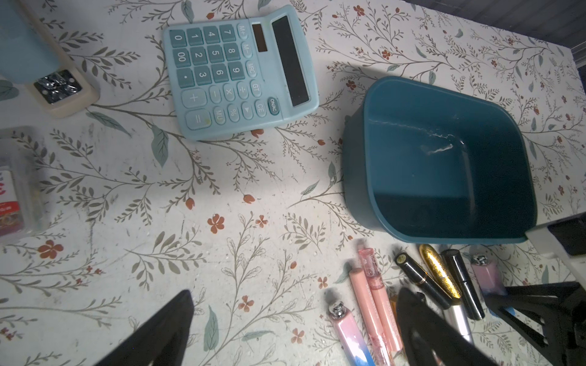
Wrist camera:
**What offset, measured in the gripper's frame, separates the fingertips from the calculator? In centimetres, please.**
Left by 5.5 centimetres; up by 9.3 centimetres; forward by 18.5 centimetres.

